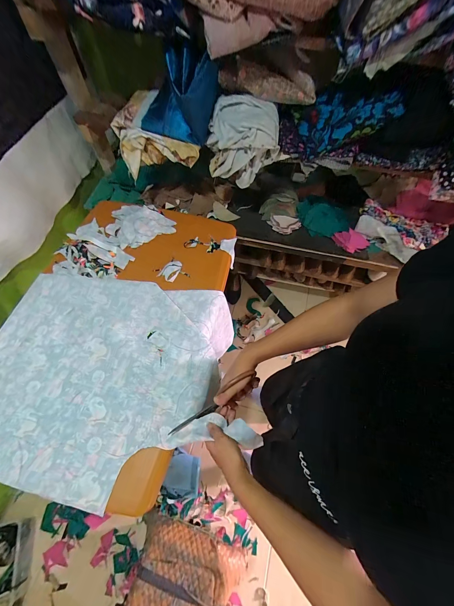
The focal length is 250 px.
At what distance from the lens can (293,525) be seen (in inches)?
13.47

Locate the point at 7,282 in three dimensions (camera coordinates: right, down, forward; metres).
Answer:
(-0.731, -0.068, 0.837)

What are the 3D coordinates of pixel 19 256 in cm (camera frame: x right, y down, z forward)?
(-67.8, -15.2, 82.3)

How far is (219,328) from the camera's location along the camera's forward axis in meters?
0.690

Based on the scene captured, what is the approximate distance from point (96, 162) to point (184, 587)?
1.540 metres

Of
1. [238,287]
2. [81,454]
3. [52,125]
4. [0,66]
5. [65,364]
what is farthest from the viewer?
[238,287]

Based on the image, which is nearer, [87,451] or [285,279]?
[87,451]

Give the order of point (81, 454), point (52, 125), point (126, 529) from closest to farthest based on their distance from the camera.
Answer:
point (81, 454), point (52, 125), point (126, 529)

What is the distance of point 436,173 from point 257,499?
0.887 meters

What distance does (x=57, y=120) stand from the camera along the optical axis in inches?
33.13

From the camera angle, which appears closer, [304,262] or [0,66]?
[0,66]

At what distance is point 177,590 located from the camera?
2.354ft

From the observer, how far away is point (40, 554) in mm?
945

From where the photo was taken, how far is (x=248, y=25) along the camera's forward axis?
1.698 feet

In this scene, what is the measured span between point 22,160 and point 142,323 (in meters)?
0.697

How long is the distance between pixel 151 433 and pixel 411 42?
0.921 m

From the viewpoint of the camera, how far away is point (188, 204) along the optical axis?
3.243 ft

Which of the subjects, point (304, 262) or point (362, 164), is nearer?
point (362, 164)

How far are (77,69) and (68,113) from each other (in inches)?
5.48

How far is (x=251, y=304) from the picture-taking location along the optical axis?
58.42 inches

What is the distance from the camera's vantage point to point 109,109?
905 mm

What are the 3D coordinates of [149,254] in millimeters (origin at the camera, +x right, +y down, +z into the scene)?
(-229, -143, 738)

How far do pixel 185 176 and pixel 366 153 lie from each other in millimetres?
674
